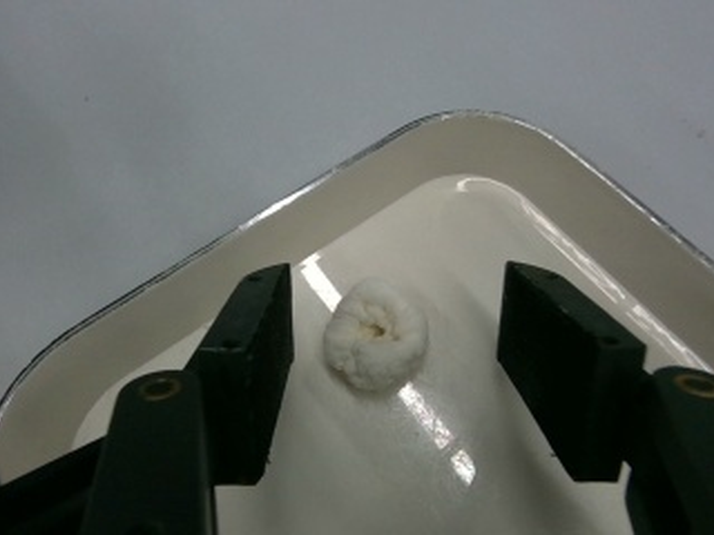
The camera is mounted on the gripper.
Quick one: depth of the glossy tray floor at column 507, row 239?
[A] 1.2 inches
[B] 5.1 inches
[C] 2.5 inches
[B]
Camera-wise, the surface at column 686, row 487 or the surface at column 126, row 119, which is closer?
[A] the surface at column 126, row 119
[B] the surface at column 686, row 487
[B]
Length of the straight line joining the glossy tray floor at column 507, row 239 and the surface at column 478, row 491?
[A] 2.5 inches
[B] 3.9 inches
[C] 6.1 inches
[A]
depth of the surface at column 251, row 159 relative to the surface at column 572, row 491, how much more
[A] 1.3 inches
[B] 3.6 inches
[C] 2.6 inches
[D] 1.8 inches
[D]
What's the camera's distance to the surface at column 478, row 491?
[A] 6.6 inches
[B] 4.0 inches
[B]
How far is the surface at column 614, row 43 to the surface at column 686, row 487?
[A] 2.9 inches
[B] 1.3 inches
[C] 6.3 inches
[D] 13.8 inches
[C]
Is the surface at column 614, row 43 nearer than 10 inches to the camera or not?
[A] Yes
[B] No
[A]
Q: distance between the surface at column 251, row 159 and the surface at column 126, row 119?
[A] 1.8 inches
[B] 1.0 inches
[A]
